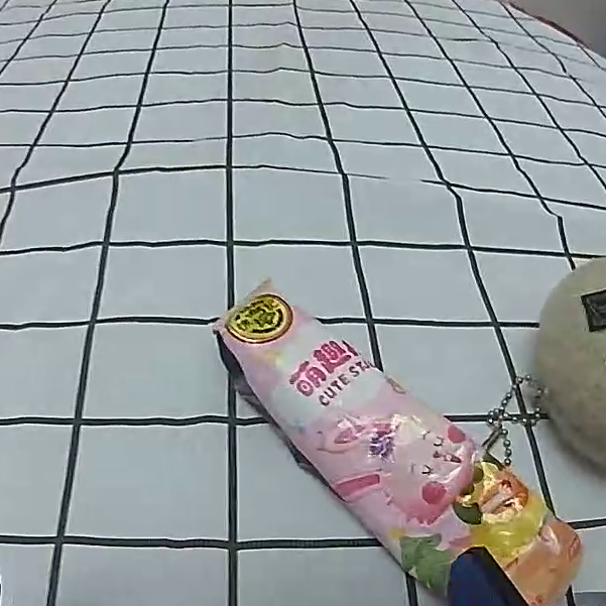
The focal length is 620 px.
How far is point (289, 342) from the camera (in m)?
0.170
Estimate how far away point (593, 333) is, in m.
0.152
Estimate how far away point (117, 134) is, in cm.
27.8
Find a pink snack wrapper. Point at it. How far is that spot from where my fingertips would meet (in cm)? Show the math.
Where the fingertips would meet: pixel (224, 545), depth ~ 13.1 cm
Pink snack wrapper: pixel (411, 475), depth ~ 15.0 cm
Ahead = object depth - fingertip depth = 15.0 - 13.1 = 1.9 cm
Right of the fingertips ~ 4.7 cm
Down from the fingertips ~ -1.2 cm
Straight-line distance = sqrt(ahead**2 + right**2 + down**2) = sqrt(1.9**2 + 4.7**2 + (-1.2)**2) = 5.2 cm
